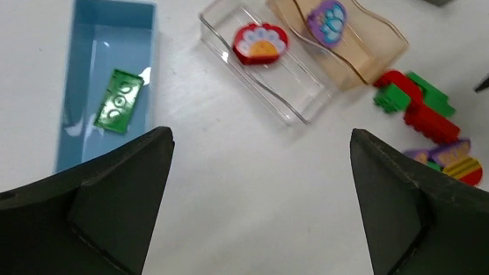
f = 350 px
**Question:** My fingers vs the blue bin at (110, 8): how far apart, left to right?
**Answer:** The left/right displacement of the blue bin at (110, 8) relative to the tool tip is 15.6 centimetres left.

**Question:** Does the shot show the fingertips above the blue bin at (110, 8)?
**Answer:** No.

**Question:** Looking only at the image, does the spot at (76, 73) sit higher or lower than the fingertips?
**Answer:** The spot at (76, 73) is higher in the image.

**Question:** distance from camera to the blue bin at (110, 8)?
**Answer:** The distance from the camera to the blue bin at (110, 8) is 33.9 centimetres.

